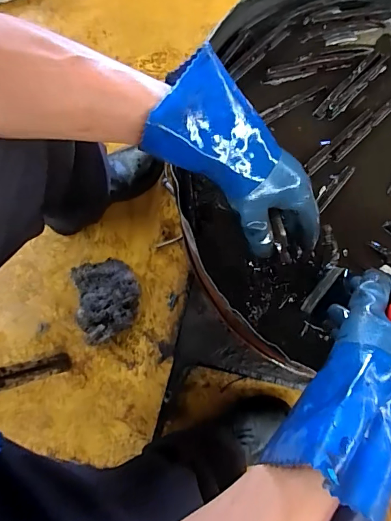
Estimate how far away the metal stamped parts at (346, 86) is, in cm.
57.6
